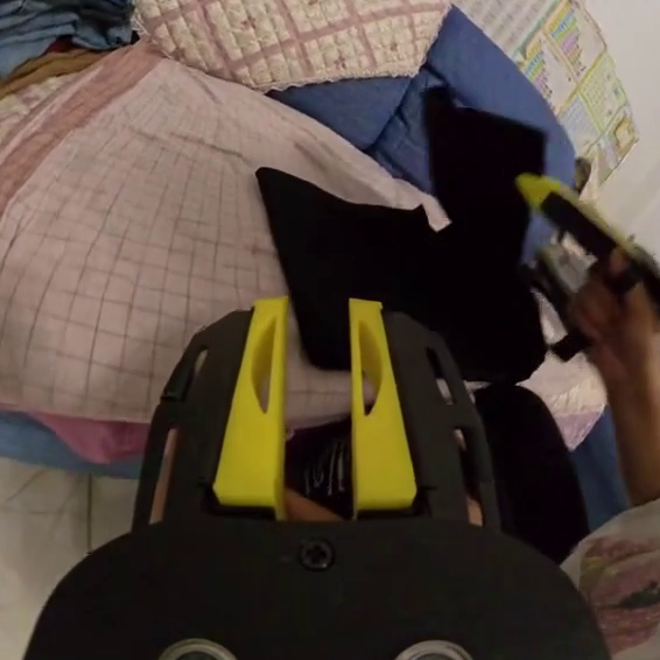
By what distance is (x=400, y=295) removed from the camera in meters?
0.94

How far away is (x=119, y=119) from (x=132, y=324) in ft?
2.44

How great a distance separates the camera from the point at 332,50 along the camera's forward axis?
57.79 inches

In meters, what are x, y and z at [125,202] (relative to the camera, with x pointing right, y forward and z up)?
(-0.425, 0.568, 0.258)

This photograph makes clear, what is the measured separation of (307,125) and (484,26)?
2.65 m

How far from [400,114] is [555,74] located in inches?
116.16

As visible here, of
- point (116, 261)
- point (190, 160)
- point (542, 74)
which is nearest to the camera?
point (116, 261)

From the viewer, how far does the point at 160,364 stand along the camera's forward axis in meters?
0.46

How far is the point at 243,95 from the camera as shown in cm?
142.4

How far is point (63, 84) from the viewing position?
2.294 feet

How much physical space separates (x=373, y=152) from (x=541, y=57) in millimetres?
2965

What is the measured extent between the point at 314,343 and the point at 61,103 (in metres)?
1.05

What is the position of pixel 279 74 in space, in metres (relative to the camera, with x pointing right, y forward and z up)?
(-0.284, 1.490, 1.434)

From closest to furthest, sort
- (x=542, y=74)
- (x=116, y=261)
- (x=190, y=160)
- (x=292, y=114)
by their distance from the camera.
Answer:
(x=116, y=261)
(x=190, y=160)
(x=292, y=114)
(x=542, y=74)

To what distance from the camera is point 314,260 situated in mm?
794

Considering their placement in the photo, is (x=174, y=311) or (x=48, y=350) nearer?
(x=48, y=350)

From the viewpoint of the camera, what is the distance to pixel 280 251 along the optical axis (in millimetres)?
744

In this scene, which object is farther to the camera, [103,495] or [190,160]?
[103,495]

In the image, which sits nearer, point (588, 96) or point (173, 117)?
point (173, 117)

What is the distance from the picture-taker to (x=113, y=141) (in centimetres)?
65.2

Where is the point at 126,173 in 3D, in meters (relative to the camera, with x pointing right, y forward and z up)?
(-0.470, 0.614, 0.354)

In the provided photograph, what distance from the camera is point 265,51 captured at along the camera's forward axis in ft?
4.52

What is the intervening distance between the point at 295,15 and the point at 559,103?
385.3 centimetres
